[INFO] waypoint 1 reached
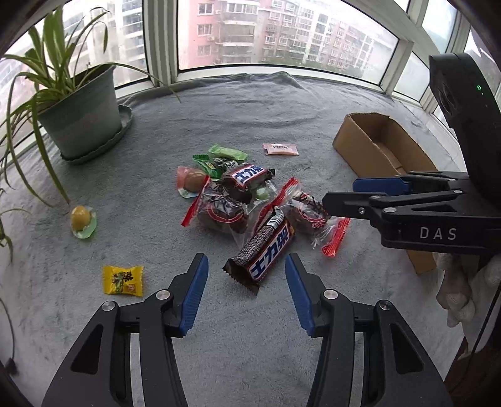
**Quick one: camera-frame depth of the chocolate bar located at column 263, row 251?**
About 156 millimeters

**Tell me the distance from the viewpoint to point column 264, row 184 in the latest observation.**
About 216 millimeters

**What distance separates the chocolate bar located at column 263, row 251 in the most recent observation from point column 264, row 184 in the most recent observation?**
About 87 millimeters

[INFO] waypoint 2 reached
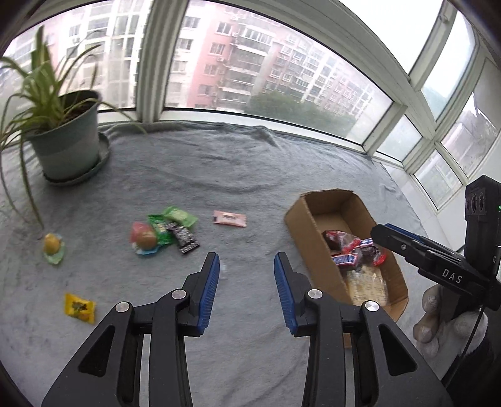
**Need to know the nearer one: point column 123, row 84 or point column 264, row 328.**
Point column 264, row 328

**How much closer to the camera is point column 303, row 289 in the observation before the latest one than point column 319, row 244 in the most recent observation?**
172 millimeters

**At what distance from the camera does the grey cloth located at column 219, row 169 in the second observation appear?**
About 357 millimeters

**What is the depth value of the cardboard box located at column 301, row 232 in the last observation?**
About 288 millimeters

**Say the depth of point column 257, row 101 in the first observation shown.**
About 332 millimeters

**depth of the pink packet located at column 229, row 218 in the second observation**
About 293 millimeters

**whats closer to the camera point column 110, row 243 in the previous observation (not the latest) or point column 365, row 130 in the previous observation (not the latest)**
Point column 110, row 243 in the previous observation (not the latest)

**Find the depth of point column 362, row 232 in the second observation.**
About 348 millimeters

